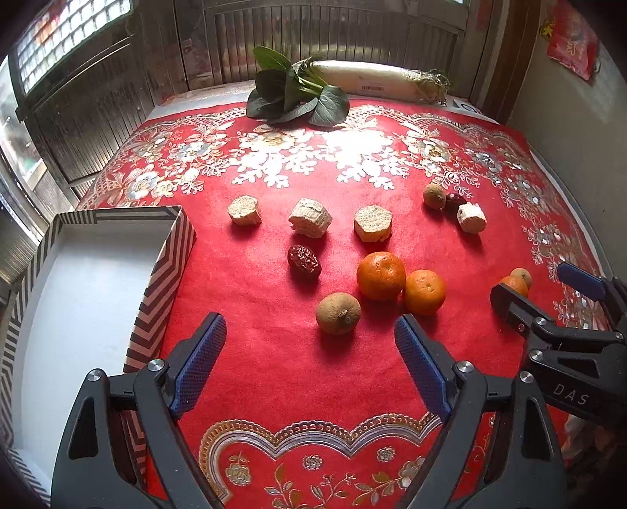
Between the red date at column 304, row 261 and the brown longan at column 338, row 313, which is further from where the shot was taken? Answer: The red date.
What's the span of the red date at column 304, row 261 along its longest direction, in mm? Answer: Approx. 28mm.
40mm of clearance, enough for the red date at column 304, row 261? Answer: Yes.
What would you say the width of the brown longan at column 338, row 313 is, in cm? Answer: Approx. 2.8cm.
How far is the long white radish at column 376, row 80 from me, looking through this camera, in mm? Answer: Approx. 339mm.
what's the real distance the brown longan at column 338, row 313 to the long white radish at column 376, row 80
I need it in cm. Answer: Approx. 41.7cm.
